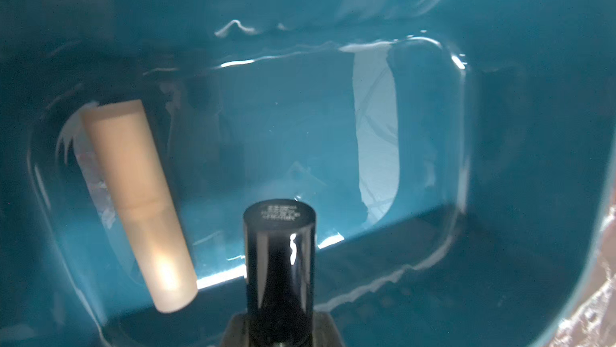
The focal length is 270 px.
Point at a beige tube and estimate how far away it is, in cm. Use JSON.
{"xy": [116, 125], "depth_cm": 9.4}
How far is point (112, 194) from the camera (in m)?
0.102
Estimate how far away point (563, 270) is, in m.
0.134
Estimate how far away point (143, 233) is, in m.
0.106
